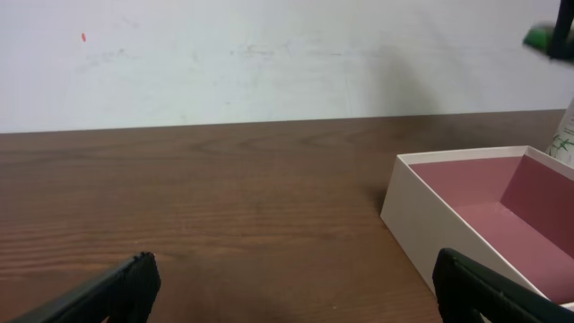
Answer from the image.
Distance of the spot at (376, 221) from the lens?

Around 37 centimetres

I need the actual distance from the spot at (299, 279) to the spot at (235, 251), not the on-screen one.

Around 8 centimetres

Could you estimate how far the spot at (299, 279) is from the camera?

Around 29 centimetres

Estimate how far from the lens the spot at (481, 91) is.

Around 67 centimetres

